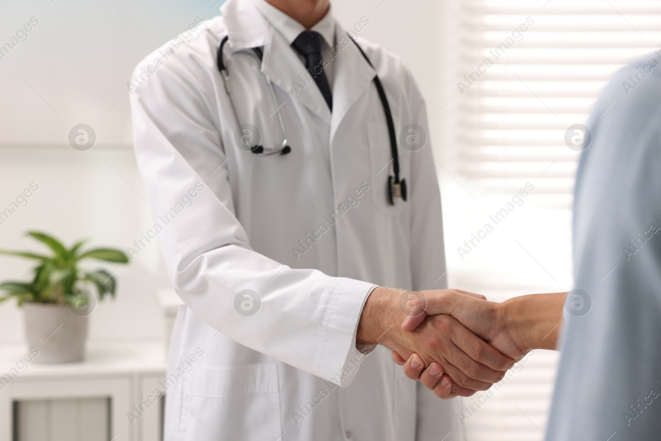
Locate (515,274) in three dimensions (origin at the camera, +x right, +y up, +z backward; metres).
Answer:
(0.62, -0.18, -1.80)

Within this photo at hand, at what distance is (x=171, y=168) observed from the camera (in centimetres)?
93

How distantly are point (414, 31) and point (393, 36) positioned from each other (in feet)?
0.26

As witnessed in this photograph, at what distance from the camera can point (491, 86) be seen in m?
1.85

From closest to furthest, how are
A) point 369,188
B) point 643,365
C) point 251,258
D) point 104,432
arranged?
1. point 643,365
2. point 251,258
3. point 369,188
4. point 104,432

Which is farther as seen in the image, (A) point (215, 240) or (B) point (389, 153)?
(B) point (389, 153)

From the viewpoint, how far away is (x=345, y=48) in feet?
3.85

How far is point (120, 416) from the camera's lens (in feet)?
5.37

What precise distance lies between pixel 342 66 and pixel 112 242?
123cm

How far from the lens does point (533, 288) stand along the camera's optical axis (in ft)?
5.82

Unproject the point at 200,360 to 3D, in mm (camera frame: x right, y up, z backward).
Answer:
(-239, -258, -993)

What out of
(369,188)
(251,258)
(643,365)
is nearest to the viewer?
(643,365)

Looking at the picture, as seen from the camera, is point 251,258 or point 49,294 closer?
point 251,258

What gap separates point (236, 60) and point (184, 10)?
1.00 metres

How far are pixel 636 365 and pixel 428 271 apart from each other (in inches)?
36.0

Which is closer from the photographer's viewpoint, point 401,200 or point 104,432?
point 401,200

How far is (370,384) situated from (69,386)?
3.48ft

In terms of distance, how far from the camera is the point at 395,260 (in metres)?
1.15

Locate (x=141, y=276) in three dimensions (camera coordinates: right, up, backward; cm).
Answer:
(-70, -21, -201)

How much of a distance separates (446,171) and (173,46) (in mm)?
1230

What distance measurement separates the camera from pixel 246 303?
88 centimetres

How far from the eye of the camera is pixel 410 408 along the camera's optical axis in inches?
43.3

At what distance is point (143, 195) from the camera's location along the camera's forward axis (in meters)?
1.99
